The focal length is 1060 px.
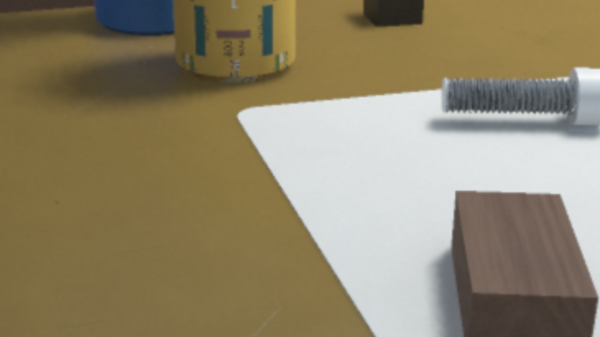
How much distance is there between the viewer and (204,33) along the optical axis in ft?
2.101

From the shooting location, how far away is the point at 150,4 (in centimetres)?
72.9

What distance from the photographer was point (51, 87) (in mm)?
645

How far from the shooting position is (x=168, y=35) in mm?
744

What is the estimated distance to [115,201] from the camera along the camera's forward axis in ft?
1.651
